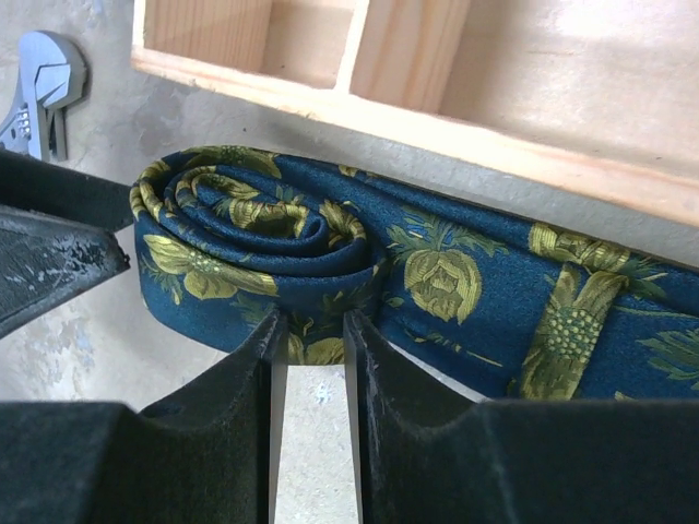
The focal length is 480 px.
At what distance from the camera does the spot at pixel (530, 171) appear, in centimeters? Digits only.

8.5

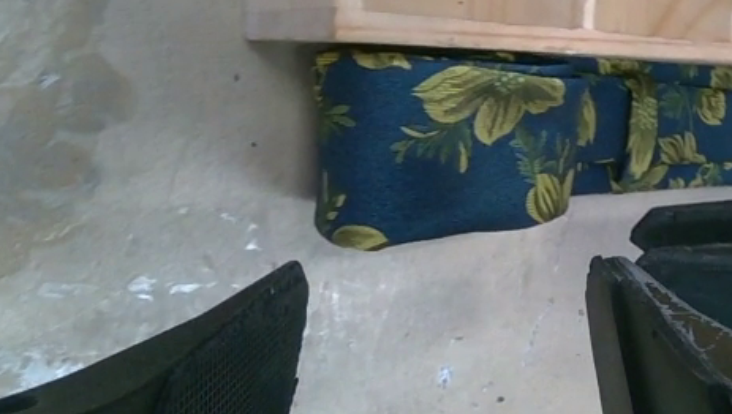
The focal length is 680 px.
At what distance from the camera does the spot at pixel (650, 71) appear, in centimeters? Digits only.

26.4

